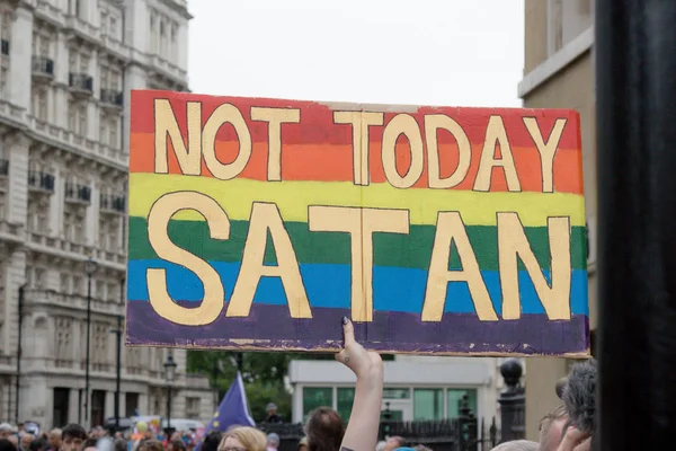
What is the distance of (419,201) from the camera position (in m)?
4.89

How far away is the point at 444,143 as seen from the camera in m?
5.00

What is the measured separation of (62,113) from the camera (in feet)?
246

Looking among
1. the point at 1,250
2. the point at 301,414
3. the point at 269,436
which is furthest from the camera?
the point at 1,250

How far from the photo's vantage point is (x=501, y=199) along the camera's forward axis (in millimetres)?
4977

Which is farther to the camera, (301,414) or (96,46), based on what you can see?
(96,46)

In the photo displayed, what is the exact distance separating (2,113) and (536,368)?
59938 mm

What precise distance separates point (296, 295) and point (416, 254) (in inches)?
17.8

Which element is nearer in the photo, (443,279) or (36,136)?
(443,279)

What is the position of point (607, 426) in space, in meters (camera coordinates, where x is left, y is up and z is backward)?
(-0.30, -0.22, -1.50)

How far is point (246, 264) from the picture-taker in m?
4.70

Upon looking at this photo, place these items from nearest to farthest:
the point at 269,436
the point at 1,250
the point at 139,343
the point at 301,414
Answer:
1. the point at 139,343
2. the point at 269,436
3. the point at 301,414
4. the point at 1,250

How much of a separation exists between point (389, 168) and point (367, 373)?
1682mm

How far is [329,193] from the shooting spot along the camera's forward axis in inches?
191

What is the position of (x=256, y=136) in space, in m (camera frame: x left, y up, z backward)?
(0.29, 0.32, -4.89)

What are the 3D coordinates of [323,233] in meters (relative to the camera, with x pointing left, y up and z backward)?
(0.05, -0.03, -4.79)

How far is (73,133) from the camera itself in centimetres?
7575

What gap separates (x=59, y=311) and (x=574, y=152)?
222ft

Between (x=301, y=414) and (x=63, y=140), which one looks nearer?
(x=301, y=414)

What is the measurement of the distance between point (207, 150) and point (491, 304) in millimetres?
1154

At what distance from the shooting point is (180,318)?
4609 mm

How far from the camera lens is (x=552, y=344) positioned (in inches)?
192

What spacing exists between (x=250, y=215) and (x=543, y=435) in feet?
4.76
